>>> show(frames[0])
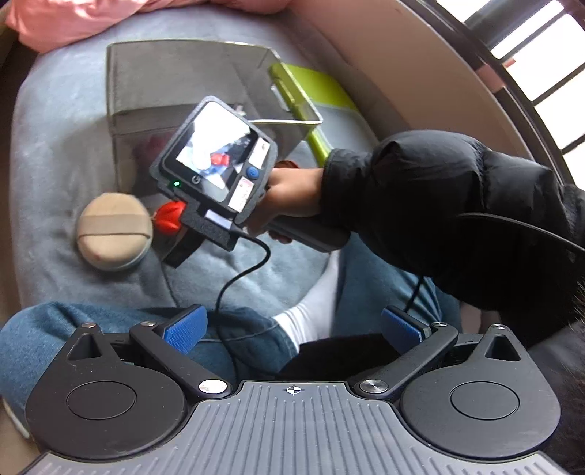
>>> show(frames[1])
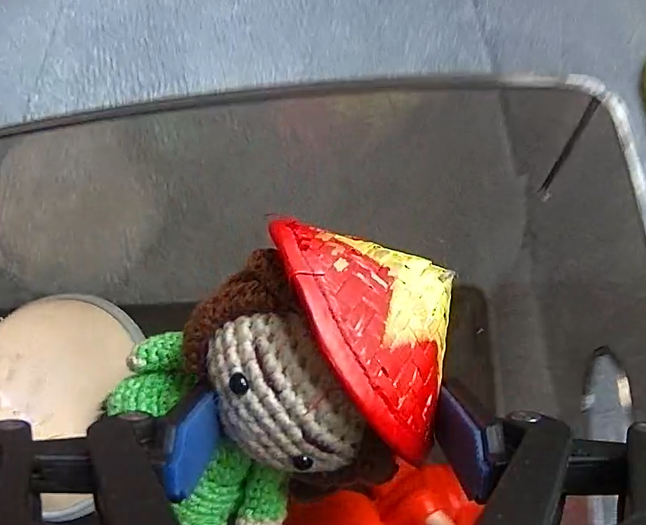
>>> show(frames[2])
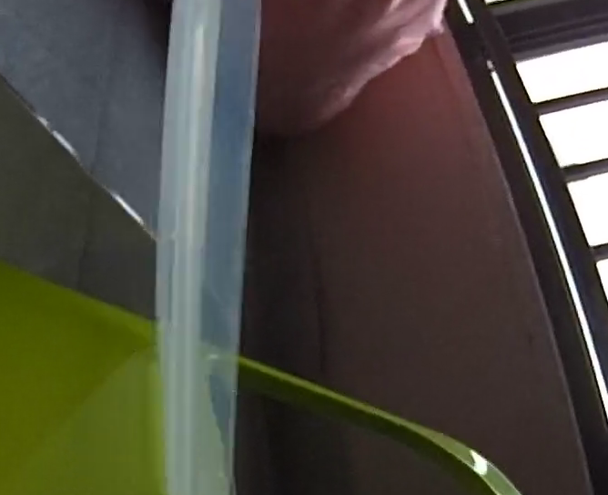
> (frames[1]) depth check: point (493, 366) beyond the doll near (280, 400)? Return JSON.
{"answer": true}
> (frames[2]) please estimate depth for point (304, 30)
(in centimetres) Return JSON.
{"answer_cm": 75.7}
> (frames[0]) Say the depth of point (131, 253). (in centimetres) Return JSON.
{"answer_cm": 29.4}
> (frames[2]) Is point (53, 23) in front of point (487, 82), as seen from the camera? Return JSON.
{"answer": true}
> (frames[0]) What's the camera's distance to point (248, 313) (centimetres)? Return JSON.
{"answer_cm": 32.6}
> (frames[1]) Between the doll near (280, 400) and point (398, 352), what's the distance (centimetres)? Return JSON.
{"answer_cm": 2.5}
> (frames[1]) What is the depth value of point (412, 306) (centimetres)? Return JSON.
{"answer_cm": 11.6}
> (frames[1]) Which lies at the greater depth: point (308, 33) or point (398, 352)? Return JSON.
{"answer": "point (308, 33)"}
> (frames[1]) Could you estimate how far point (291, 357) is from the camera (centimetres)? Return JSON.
{"answer_cm": 11.2}
